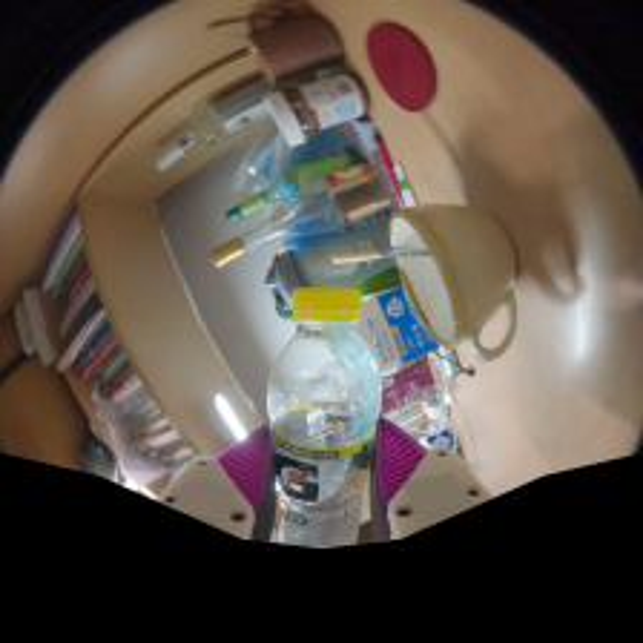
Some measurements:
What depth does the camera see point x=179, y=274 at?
21.2 inches.
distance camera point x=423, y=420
23.1 inches.
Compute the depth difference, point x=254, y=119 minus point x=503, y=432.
2.4 inches.
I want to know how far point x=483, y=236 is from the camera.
4.2 inches.
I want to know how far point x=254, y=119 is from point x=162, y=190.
13.5 inches.
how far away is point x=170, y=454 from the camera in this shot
16.4 inches.
